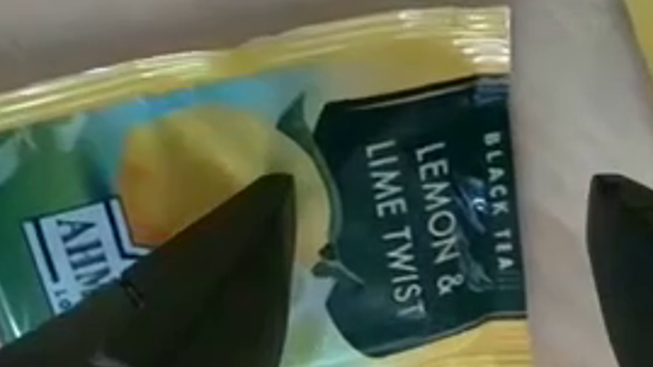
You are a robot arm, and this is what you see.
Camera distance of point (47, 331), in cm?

6.9 cm

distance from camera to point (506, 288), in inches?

4.7 in

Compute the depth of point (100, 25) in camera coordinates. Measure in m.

0.094 m

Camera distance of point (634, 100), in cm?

10.9 cm

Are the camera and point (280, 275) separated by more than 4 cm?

yep

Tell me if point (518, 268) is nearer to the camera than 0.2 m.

yep

